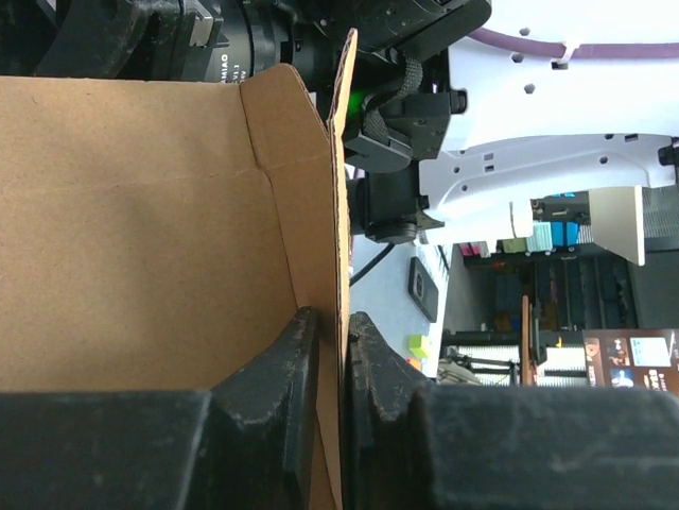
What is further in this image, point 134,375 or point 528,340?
point 528,340

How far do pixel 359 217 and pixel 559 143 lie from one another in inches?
7.95

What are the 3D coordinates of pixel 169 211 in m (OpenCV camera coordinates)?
(-0.048, -0.012, 0.130)

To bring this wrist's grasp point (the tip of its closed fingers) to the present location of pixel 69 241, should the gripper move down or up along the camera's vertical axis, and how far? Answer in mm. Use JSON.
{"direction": "up", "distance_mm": 22}

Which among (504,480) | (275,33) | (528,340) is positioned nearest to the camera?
(504,480)

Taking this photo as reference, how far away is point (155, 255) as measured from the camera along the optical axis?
12.6 centimetres

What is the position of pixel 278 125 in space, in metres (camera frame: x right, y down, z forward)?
(-0.019, -0.040, 0.144)

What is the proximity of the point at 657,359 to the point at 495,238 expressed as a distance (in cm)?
446.1

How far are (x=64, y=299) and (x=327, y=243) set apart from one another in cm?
6.9

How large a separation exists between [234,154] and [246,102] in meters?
0.019

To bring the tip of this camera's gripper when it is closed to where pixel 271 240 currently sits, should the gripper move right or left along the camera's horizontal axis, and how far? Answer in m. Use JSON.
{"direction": "left", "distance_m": 0.019}

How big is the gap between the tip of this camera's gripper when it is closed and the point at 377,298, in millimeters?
539

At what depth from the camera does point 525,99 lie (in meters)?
0.243

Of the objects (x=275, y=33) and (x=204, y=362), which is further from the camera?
(x=275, y=33)

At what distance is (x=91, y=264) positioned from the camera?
115 mm

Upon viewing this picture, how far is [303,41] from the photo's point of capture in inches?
7.80

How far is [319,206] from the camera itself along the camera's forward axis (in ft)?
0.449

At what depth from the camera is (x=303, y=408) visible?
88mm

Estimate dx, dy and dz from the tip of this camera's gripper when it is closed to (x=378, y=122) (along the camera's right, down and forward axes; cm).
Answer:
(2.4, -8.9, 9.4)

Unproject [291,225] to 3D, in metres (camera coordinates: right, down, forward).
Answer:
(-0.015, -0.009, 0.144)

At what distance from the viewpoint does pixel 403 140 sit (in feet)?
0.854

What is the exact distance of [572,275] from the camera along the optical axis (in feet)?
15.959

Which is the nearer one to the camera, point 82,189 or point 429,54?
point 82,189

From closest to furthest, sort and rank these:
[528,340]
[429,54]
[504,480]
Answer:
[504,480], [429,54], [528,340]

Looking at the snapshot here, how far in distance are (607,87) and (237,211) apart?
212 mm

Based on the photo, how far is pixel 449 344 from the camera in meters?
4.012

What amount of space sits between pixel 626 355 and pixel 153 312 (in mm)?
5016
